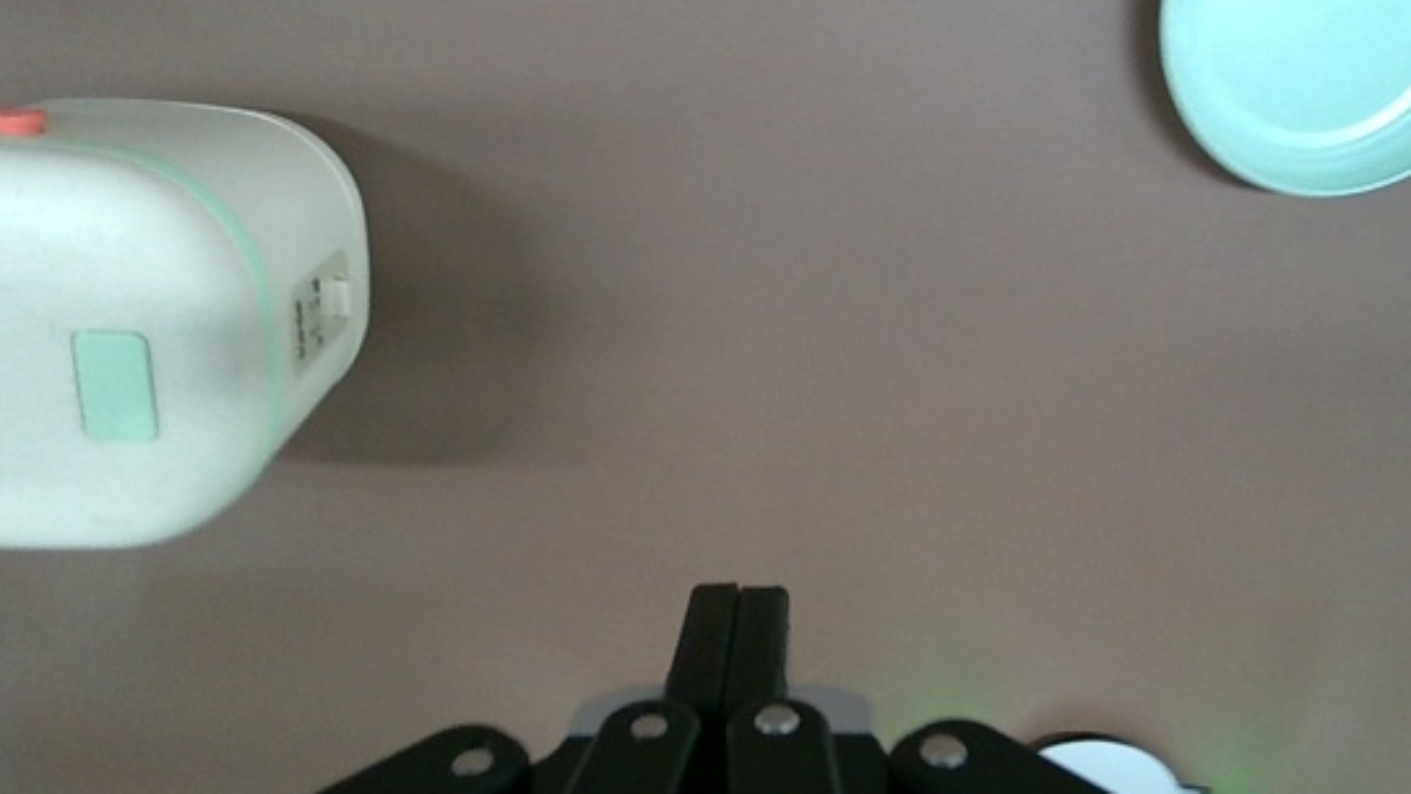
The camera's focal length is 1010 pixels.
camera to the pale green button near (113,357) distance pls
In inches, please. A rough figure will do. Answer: about 14 inches
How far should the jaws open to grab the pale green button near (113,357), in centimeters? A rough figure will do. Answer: about 3 centimeters
